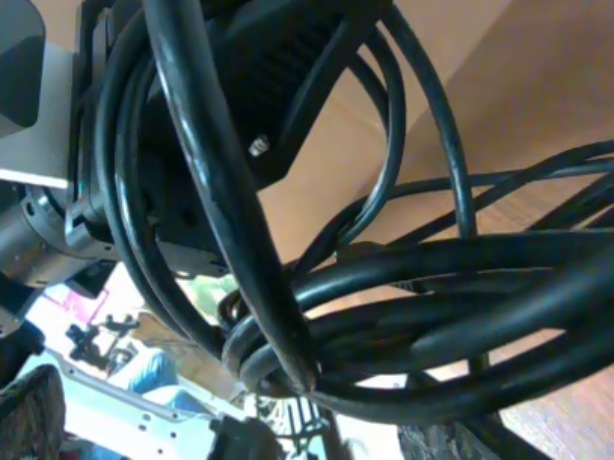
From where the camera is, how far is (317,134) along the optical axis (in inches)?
36.23

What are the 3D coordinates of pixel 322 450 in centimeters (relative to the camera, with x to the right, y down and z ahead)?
(1.5, 25.1, 57.4)

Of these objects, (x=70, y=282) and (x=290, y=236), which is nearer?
(x=70, y=282)

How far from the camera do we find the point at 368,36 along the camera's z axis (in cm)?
14.8

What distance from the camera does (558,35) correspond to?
710 mm

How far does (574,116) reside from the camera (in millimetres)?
595

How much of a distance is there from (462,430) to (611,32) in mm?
694

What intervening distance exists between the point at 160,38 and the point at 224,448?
0.456m

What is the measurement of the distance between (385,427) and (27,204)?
1.557 ft

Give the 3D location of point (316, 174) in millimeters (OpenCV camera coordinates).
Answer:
(13, -108, 952)

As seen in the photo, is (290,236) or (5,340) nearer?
(5,340)

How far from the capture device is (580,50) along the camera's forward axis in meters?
0.656

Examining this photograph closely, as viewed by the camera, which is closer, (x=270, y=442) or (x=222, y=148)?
(x=222, y=148)

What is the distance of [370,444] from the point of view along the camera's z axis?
1.831ft

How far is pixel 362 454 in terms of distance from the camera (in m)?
0.558

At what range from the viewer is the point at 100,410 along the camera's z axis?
0.438 meters

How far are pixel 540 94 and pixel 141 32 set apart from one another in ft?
2.171
